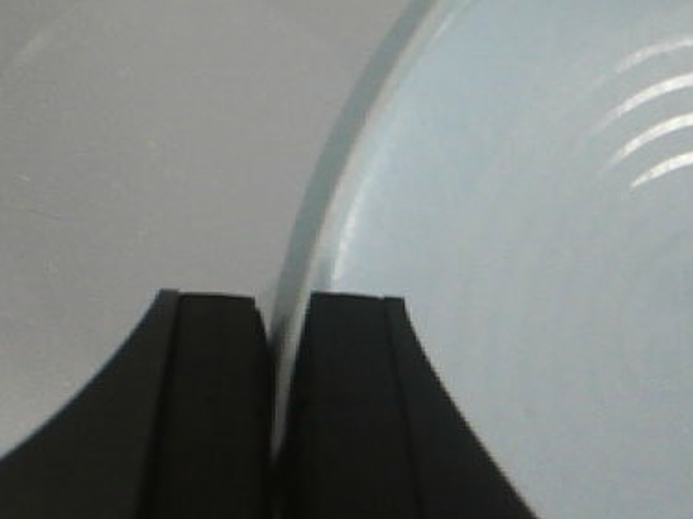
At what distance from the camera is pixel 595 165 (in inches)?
5.82

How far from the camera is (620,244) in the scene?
0.506 feet

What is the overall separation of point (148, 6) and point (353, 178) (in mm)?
125

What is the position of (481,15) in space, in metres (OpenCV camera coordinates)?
(0.020, -0.036, 0.132)

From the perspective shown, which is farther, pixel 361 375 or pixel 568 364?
pixel 568 364

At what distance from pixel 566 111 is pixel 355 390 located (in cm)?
6.8

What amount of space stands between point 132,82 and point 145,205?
3.3cm

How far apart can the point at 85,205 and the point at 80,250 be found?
1.1cm

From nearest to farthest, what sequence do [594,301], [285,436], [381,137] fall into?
[285,436]
[381,137]
[594,301]

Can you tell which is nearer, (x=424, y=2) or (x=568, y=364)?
(x=568, y=364)

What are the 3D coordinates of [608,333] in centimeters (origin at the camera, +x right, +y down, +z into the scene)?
(4.4, 1.2, 15.8)

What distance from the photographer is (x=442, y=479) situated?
86 mm

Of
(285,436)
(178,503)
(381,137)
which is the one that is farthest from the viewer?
(381,137)

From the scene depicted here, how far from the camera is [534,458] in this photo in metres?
0.159

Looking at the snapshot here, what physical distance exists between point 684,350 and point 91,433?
0.117 metres

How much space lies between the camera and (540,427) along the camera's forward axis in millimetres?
157

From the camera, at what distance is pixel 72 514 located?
0.242 feet

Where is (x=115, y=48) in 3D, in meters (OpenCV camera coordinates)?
(-0.059, -0.054, 0.226)

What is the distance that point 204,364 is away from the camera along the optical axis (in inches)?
3.95

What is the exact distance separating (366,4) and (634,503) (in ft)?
0.505

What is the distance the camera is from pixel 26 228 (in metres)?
0.222

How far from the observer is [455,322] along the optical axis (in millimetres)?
144

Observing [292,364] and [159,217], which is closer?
[292,364]
